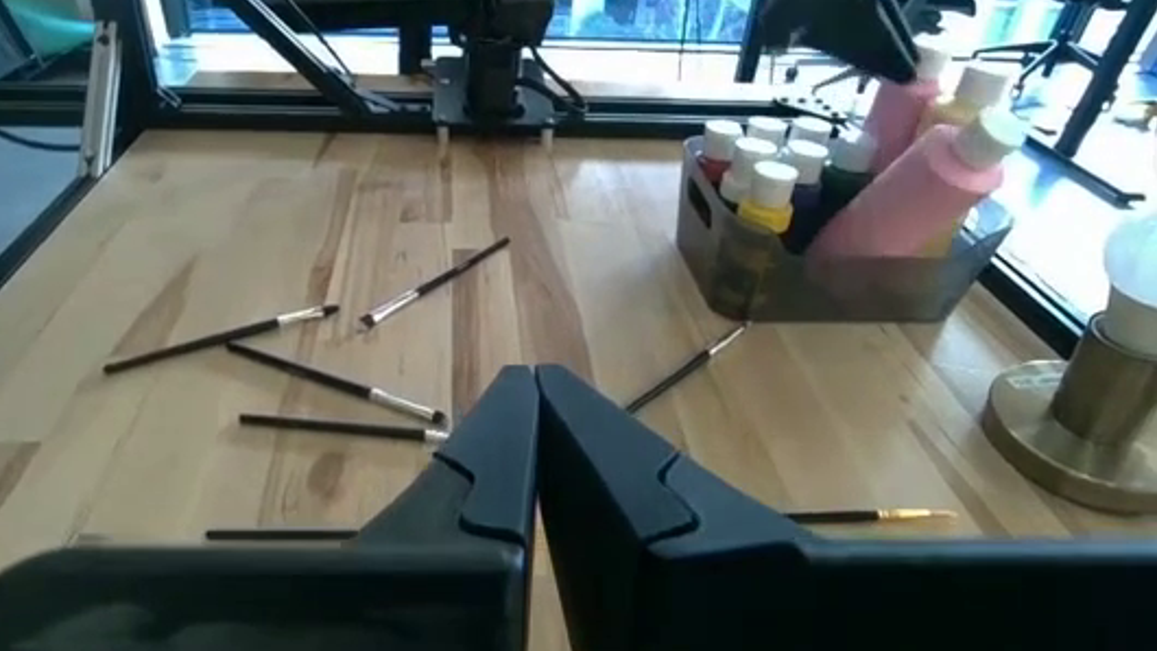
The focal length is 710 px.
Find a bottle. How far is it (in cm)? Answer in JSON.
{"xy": [922, 195], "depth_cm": 44.0}
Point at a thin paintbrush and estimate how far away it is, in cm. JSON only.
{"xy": [300, 370], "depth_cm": 42.7}
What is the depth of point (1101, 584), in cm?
3.5
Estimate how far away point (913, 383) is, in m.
0.444
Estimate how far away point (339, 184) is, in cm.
63.5
